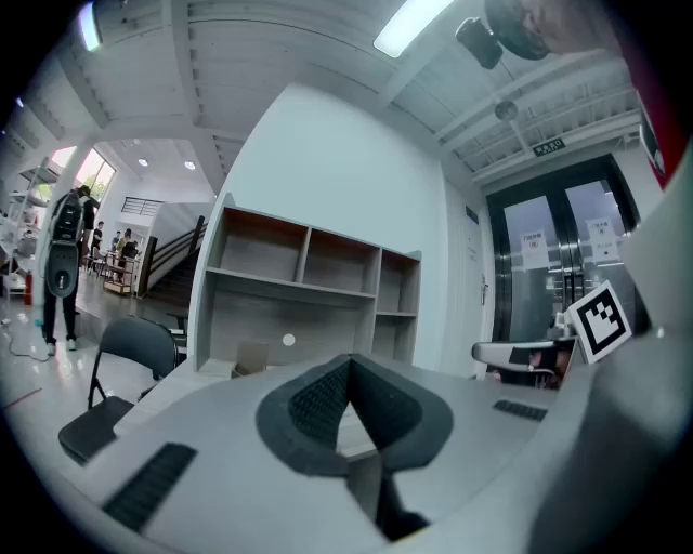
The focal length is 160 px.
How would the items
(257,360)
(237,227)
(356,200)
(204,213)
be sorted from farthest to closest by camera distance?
(204,213)
(356,200)
(237,227)
(257,360)

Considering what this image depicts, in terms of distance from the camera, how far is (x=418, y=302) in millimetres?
726

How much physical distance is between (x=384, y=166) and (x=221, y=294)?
109.4cm

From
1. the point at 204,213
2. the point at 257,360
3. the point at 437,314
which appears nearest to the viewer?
the point at 257,360

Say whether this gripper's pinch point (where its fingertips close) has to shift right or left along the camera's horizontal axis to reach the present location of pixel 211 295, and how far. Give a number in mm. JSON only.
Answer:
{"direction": "left", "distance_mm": 472}

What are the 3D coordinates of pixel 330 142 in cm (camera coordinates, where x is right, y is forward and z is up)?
(-9.1, 73.8, 74.5)

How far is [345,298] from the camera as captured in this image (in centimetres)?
70.9

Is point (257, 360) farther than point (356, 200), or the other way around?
point (356, 200)

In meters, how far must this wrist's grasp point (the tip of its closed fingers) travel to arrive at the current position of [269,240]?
0.61

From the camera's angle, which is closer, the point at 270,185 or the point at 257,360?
the point at 257,360

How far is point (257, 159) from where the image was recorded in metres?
0.58

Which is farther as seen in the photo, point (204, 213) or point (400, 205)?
point (204, 213)

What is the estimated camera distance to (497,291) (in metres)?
1.53

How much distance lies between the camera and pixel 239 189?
55.2cm

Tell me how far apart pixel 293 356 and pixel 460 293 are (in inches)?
51.75

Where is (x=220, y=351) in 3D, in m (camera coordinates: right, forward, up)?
(-0.476, 0.492, -0.273)

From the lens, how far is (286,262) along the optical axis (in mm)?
619

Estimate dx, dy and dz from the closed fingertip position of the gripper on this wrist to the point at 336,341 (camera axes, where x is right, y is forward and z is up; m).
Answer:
(-0.057, 0.575, -0.222)

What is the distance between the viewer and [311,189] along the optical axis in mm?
679

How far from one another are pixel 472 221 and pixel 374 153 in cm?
129.7

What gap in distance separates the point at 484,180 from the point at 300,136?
2205 mm

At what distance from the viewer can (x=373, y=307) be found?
2.071ft

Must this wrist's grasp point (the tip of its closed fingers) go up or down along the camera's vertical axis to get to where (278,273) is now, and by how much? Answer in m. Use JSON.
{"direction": "up", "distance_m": 0.074}

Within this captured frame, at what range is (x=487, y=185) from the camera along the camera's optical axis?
159.9 centimetres

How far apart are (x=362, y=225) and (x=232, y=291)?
0.63m

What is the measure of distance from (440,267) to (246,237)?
1124 millimetres

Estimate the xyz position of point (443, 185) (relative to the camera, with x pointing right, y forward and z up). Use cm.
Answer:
(78.4, 112.1, 76.3)
